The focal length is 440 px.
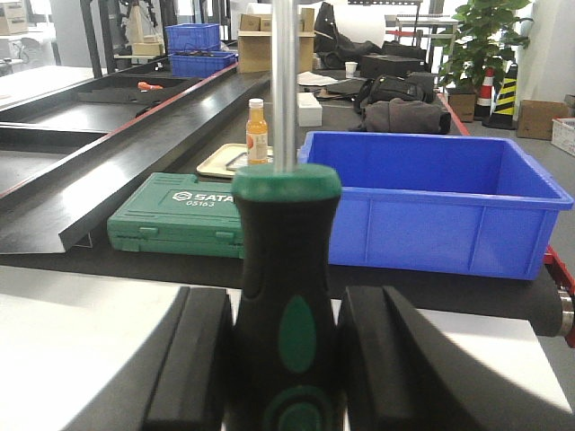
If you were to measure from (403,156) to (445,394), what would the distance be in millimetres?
1044

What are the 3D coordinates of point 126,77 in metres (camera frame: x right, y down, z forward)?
(-1.045, -0.808, 2.908)

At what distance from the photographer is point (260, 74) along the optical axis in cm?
260.0

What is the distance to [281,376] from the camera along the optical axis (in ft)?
0.32

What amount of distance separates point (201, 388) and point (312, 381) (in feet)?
0.10

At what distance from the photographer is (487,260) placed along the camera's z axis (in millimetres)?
808

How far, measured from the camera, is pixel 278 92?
17.0 cm

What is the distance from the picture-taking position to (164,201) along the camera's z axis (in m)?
0.96

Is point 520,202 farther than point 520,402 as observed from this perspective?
Yes

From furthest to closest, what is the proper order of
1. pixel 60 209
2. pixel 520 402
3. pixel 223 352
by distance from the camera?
pixel 60 209, pixel 223 352, pixel 520 402

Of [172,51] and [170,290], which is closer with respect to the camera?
[170,290]

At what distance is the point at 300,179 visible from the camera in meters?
0.09

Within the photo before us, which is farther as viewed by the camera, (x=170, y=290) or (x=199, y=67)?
(x=199, y=67)

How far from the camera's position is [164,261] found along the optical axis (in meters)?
0.91

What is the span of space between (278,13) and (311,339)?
0.402 feet

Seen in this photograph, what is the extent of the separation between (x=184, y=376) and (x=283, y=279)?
0.094 feet

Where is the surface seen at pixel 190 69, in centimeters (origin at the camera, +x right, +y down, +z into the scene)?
(-68.0, -92.7, 312.7)

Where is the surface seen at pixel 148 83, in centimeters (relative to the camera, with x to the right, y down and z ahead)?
(-89.1, -76.5, 287.7)

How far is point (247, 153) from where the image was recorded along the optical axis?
1.31 metres

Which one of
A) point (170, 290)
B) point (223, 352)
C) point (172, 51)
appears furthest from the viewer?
point (172, 51)

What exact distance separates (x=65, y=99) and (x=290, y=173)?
2761 millimetres

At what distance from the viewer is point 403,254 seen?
2.717 ft

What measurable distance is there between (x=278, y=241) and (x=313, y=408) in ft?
0.12
